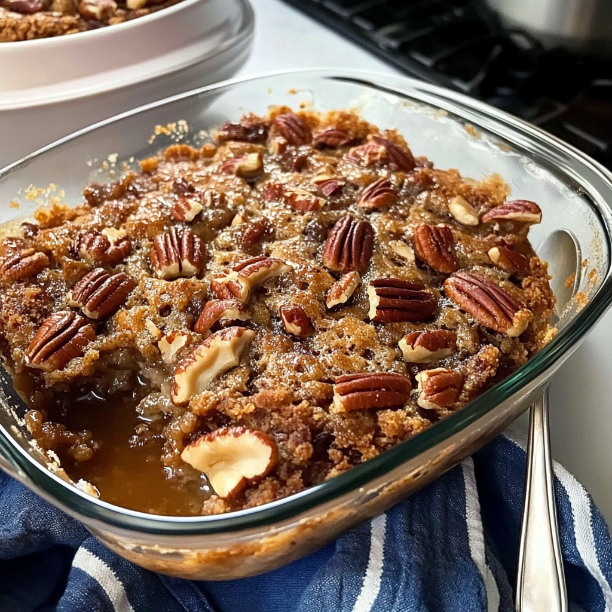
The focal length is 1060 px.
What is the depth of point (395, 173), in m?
0.424
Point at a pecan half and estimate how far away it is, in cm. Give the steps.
Pixel: (232, 458)
Endpoints: (183, 460), (277, 455)
Size in pixels = sqrt((277 - 183)**2 + (460 - 455)**2) = 94 px
Real size ~ 2.9 cm
Distance from the camera = focal length * real size / size in pixels = 1060 * 2.9 / 94 = 32.7 cm
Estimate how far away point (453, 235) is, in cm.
39.6
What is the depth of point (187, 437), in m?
0.340
